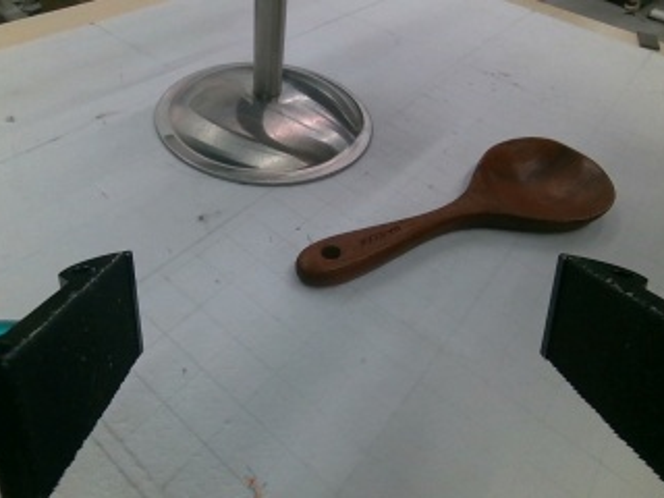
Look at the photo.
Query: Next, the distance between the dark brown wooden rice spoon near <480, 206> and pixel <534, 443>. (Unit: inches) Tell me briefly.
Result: 4.9 in or so.
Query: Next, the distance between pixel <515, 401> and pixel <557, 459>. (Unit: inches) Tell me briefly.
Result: 1.0 in or so.
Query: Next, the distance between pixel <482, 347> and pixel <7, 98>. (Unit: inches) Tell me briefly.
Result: 13.0 in or so.
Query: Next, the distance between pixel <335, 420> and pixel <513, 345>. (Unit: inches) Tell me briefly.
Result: 3.7 in or so.
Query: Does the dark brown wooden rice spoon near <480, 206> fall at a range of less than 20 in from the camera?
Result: yes
